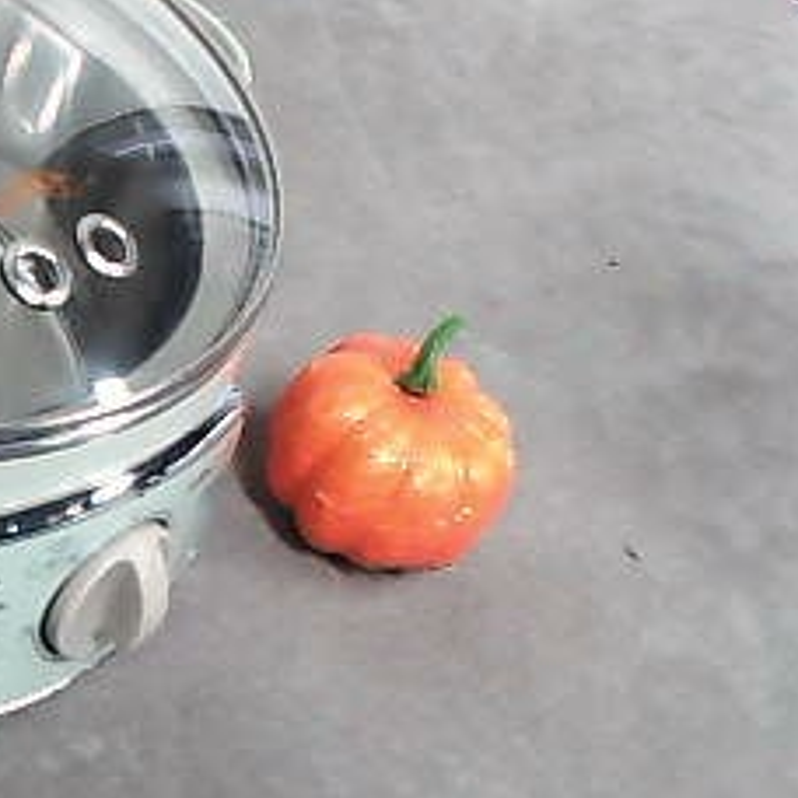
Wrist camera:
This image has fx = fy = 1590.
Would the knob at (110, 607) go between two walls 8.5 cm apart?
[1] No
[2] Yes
2
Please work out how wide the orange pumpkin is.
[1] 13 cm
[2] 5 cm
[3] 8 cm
3
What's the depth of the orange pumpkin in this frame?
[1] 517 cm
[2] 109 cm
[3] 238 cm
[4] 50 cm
4
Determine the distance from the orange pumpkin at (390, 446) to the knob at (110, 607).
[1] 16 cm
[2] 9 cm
1
